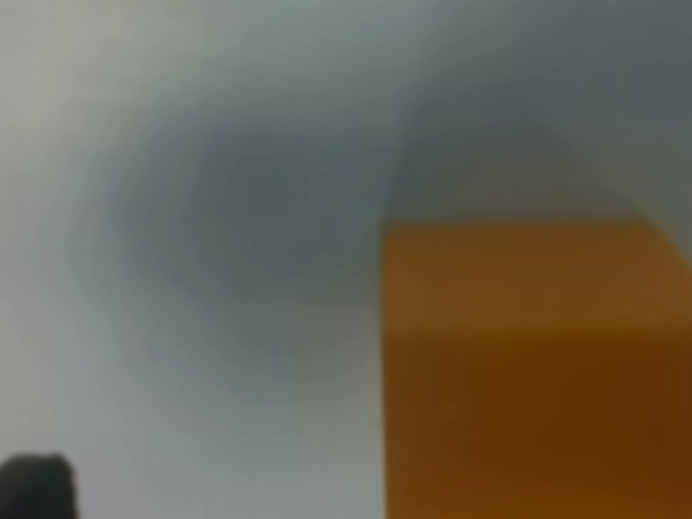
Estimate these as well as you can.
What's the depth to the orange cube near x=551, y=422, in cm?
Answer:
It's about 12.9cm away.
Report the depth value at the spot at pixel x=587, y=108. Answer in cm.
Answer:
About 15.9cm.
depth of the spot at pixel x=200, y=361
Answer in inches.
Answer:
Maybe 6.8in.
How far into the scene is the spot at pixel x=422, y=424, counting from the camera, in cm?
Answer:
It's roughly 12.9cm from the lens.
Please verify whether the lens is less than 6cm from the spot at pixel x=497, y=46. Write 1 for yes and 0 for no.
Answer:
0
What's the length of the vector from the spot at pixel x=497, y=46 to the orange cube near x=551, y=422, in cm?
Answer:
approx 5.6cm
